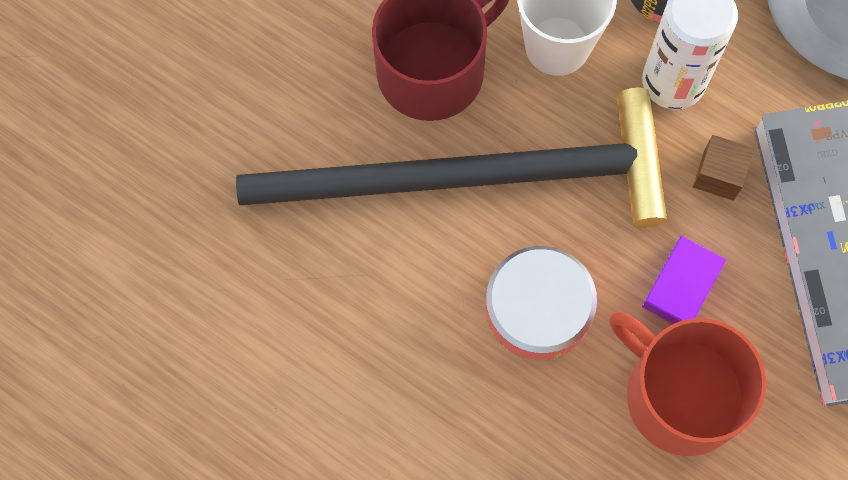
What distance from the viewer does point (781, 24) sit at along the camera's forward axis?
1136 millimetres

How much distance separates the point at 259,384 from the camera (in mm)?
1080

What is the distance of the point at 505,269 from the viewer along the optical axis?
1067 millimetres

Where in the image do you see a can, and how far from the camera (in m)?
(687,50), 1.026 m

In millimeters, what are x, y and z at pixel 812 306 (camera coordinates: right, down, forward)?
(298, 51, 1061)

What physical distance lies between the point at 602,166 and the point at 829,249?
0.19 metres

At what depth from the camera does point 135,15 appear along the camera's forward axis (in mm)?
1170

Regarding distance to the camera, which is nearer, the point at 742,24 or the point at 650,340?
the point at 650,340

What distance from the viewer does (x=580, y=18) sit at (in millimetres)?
1147

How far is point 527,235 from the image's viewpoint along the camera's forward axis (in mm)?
1111

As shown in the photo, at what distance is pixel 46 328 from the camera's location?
109.4cm

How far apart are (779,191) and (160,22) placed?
0.53 metres

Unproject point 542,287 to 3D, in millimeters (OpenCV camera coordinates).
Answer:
(91, 36, 1062)

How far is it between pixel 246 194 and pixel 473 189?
0.18 meters

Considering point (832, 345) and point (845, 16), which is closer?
point (832, 345)

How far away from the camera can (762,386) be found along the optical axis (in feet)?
3.28

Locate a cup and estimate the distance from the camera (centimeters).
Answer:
(563,26), 115.7 centimeters

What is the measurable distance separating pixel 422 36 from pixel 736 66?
0.26 metres
